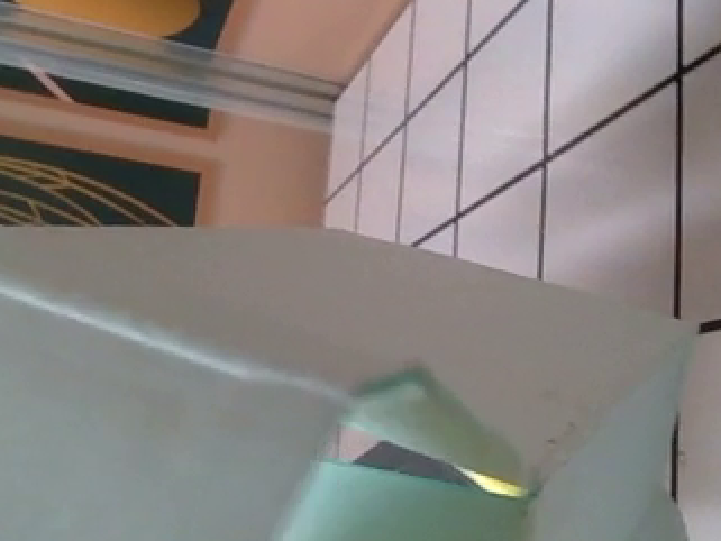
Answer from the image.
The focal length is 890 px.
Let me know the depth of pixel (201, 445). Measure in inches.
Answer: 2.5 in, roughly.
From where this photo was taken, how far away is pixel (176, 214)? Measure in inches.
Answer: I'd say 33.7 in.
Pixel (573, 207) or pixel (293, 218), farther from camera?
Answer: Pixel (293, 218) lies farther out.
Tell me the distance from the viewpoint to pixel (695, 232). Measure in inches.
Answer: Around 12.3 in.
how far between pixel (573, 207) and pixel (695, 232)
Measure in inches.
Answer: Approximately 3.5 in.
